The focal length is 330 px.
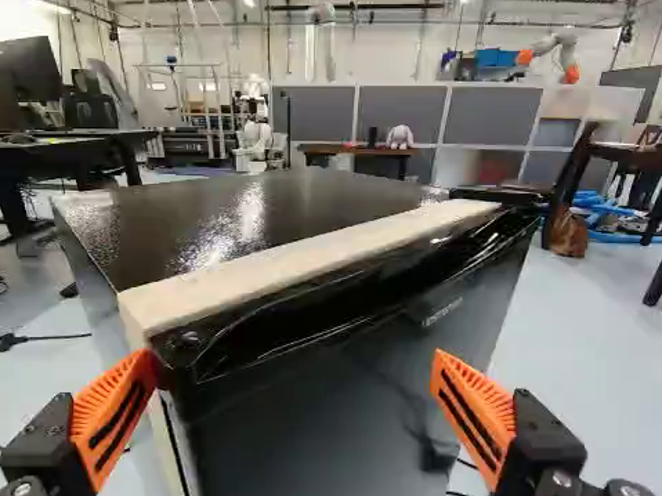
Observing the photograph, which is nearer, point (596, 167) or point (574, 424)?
point (574, 424)

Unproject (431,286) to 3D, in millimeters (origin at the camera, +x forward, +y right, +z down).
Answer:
(278, 82, 33)

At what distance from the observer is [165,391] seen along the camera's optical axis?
14.9 centimetres

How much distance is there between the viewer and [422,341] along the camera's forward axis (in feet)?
0.97

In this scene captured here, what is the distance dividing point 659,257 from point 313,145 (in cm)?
297.6

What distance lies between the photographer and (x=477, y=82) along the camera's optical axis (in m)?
3.41

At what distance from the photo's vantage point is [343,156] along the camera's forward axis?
140.14 inches

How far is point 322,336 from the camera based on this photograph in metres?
0.20

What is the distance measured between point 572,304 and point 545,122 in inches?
90.56

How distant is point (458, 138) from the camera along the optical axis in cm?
355.6

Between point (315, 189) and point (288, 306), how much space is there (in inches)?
11.81

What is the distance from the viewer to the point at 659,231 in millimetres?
3157

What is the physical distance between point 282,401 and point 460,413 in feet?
0.32

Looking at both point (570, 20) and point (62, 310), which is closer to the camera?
point (62, 310)

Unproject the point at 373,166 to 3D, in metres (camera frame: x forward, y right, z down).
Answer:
(3.502, 0.419, -0.809)

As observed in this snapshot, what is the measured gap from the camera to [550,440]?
118mm

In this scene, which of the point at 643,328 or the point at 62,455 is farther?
the point at 643,328

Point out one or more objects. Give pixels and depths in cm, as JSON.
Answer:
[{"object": "pale strip", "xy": [300, 267], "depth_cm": 22.4}]
